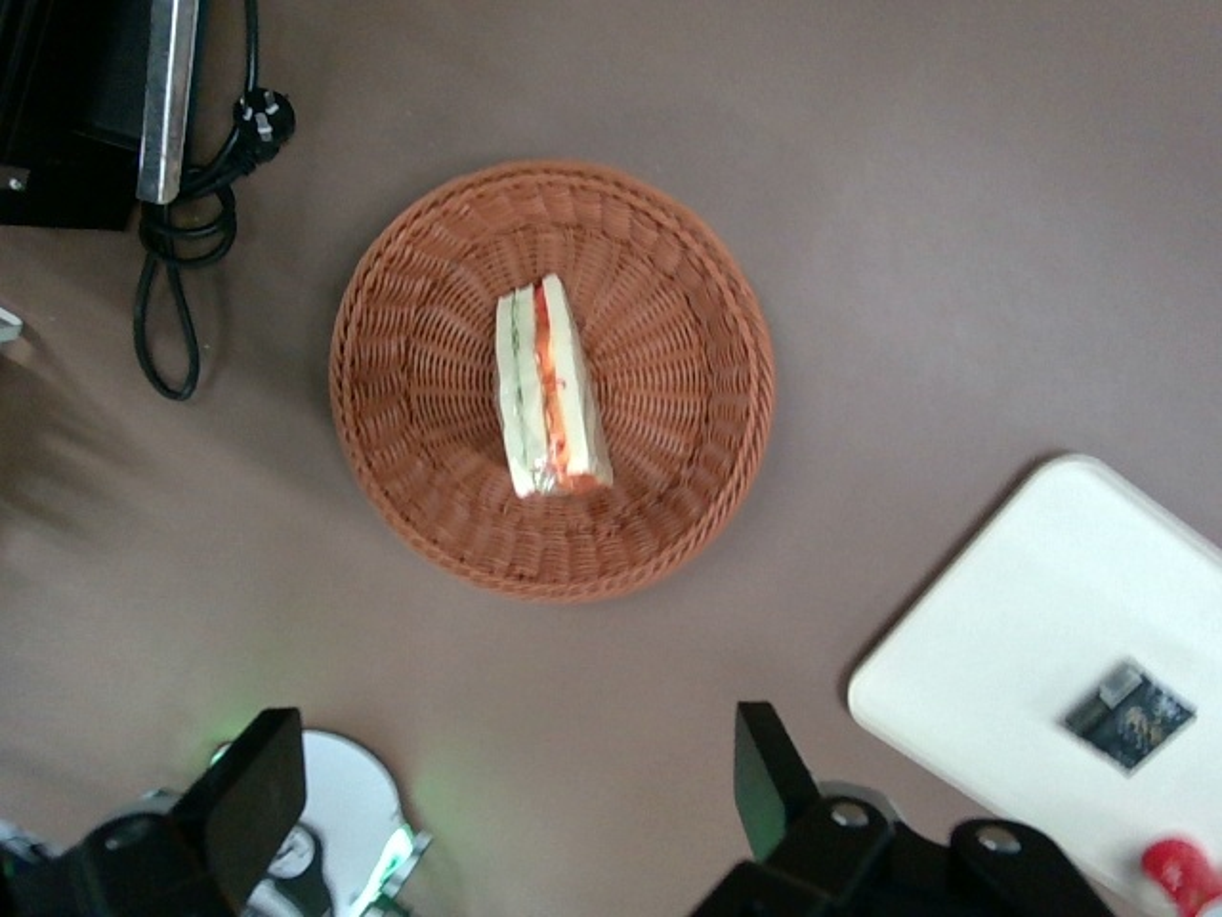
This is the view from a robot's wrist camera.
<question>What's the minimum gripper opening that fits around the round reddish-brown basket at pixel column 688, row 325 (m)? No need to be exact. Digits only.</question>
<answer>0.30</answer>
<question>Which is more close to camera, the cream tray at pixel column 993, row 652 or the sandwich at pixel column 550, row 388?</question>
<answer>sandwich</answer>
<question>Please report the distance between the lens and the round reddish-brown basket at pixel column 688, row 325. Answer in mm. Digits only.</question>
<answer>518</answer>
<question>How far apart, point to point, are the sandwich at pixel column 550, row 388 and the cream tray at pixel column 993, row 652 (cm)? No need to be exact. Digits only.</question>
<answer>41</answer>
